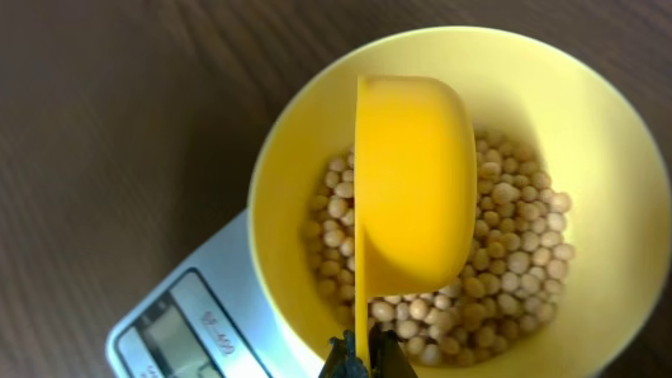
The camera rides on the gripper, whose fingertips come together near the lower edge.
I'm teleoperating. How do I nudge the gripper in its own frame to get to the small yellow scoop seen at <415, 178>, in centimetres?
In the end effector's own frame, reaching the small yellow scoop seen at <415, 178> takes a move of 1.4 centimetres to the right, 4.2 centimetres up and 1.7 centimetres forward.
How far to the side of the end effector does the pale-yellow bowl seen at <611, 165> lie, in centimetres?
That's 7.8 centimetres to the right.
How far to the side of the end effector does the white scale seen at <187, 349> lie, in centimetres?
That's 7.6 centimetres to the left.
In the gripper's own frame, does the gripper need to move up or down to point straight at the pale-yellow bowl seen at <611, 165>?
For pointing at the pale-yellow bowl seen at <611, 165>, the required vertical shift in the tool frame is up.
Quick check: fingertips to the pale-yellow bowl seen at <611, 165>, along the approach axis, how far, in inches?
Close to 1.9 inches.
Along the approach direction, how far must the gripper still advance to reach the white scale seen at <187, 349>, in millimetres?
The white scale seen at <187, 349> is 73 millimetres ahead.
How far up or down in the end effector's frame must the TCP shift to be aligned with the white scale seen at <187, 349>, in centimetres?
For the arm to point straight at the white scale seen at <187, 349>, its up/down shift in the gripper frame is 5.6 centimetres down.
